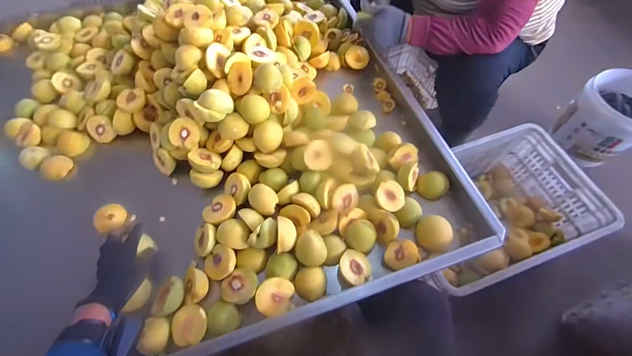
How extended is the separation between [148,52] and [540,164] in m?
1.179

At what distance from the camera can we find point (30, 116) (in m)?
0.744

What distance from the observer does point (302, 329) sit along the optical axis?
2.333 ft

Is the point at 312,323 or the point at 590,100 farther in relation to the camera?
the point at 590,100

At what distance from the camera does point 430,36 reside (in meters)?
0.715

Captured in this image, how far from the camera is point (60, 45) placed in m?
0.850

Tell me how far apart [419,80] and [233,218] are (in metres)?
0.947

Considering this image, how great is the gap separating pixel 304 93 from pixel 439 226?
1.387 ft

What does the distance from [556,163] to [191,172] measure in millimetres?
1008

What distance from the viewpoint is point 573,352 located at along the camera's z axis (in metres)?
0.824

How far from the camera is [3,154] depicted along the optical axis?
1.099 metres

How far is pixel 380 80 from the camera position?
31.06 inches

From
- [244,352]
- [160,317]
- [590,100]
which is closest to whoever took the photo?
[160,317]

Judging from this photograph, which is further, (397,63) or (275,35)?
(397,63)

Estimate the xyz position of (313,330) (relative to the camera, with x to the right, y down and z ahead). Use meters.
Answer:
(-0.006, 0.370, 0.708)

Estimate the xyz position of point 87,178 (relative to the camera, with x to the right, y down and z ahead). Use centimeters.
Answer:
(-55.8, 0.2, 71.1)

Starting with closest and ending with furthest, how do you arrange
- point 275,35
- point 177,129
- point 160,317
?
point 160,317
point 177,129
point 275,35

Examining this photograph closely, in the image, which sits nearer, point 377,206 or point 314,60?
point 377,206

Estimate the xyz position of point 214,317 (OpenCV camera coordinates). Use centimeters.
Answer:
(-17.6, 24.3, 50.7)

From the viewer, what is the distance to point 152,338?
1.584 ft

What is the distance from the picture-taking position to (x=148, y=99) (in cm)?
70.9

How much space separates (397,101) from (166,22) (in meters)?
0.591

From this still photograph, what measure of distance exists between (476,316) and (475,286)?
16.38 inches
